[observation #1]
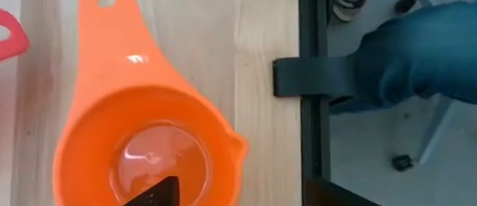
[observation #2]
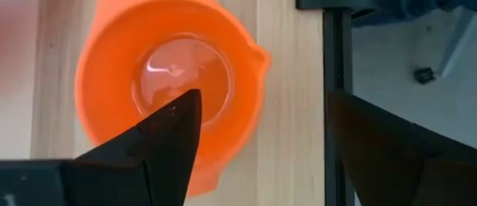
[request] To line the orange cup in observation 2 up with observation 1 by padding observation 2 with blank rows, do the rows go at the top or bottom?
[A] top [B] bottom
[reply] [A] top
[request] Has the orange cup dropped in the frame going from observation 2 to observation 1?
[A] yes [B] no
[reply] [A] yes
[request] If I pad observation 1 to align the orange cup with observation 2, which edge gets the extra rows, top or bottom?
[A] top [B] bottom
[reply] [B] bottom
